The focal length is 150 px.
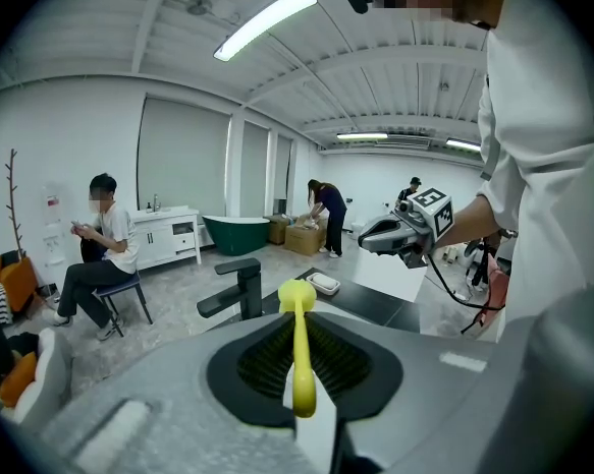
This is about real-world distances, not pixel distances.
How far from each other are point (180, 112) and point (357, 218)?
15.625ft

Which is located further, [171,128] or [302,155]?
[302,155]

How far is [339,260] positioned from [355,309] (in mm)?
2262

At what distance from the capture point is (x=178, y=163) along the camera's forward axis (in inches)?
74.98

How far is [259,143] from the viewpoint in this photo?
2.937 meters

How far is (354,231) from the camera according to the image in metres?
3.985

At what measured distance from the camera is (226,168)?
258.8 centimetres

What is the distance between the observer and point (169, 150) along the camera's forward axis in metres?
1.729

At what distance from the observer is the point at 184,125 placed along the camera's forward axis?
1772mm

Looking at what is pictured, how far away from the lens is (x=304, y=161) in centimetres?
402.6

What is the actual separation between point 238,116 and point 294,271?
2929 millimetres

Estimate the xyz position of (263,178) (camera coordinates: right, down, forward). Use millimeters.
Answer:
(-751, -1316, 3282)

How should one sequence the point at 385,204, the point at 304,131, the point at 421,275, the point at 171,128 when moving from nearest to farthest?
the point at 421,275, the point at 171,128, the point at 304,131, the point at 385,204

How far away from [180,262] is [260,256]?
1245 mm

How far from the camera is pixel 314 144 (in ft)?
13.683

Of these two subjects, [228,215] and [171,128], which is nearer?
[171,128]

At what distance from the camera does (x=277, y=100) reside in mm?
2289

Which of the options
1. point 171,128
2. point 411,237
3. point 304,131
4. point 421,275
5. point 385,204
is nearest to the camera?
point 411,237

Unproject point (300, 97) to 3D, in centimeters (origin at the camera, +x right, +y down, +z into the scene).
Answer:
(5.7, -248.3, 216.5)

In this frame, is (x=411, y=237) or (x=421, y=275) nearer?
(x=411, y=237)

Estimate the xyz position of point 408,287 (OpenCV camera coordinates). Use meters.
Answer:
(1.176, 0.535, 1.384)

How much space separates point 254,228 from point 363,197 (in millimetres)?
3256

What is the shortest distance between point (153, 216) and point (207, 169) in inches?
51.33
